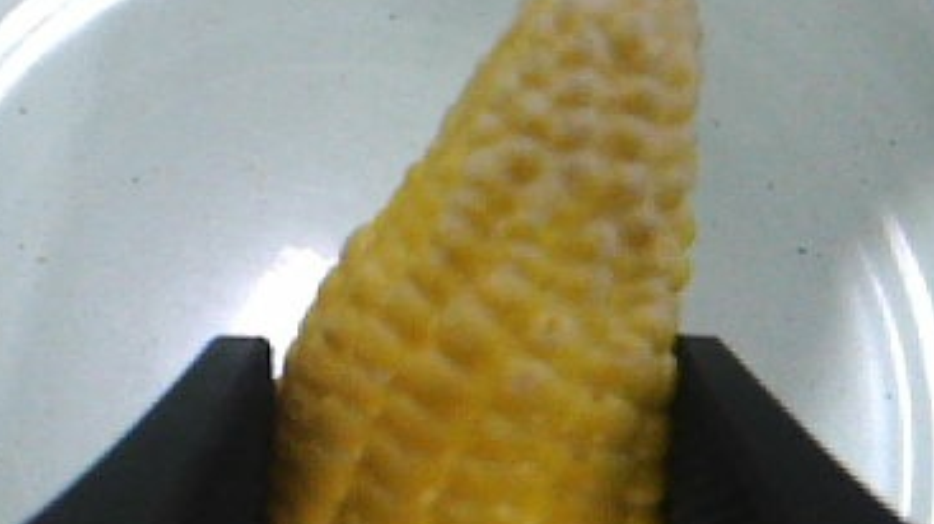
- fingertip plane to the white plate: 55 millimeters
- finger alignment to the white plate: left 55 millimeters, up 13 millimeters
